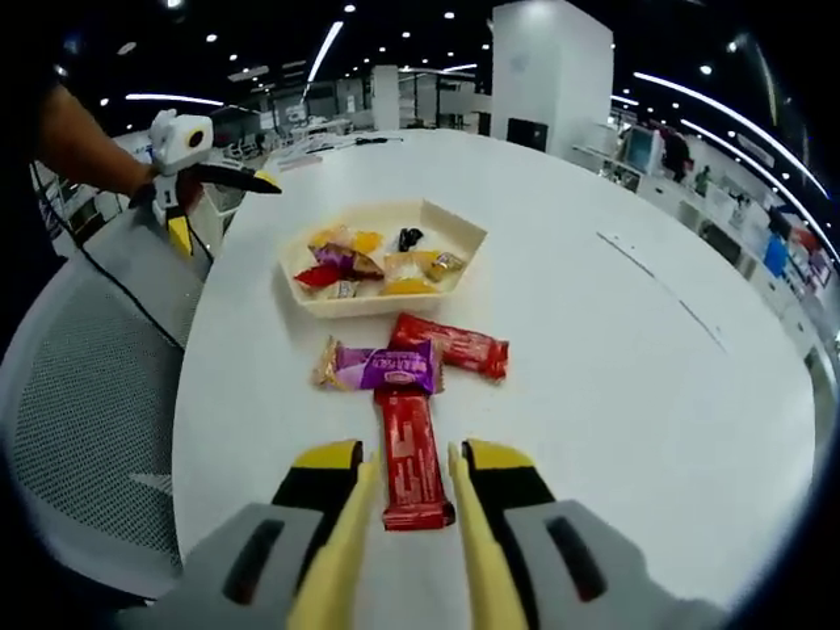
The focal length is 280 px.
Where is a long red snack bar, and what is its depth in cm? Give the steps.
Pixel: (470, 351)
Edge pixels: (395, 327), (506, 362)
Size in pixels = sqrt((506 - 395)**2 + (362 - 327)**2) = 116 px
Actual size ~ 8.3 cm
Depth = focal length * actual size / size in pixels = 280 * 8.3 / 116 = 20.0 cm
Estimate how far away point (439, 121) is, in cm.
493.8
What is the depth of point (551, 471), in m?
0.13
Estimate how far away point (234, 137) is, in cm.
429.3
